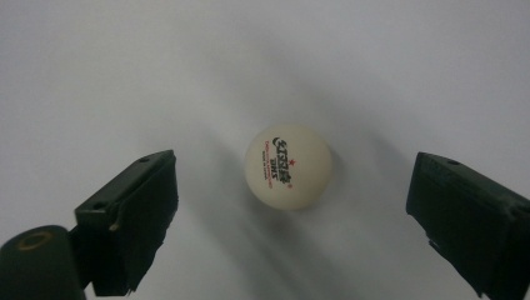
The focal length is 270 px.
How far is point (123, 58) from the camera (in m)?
0.162
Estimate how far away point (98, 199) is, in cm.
6.4
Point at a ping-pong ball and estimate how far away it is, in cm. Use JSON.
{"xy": [288, 159], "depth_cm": 10.8}
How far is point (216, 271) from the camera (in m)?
0.137
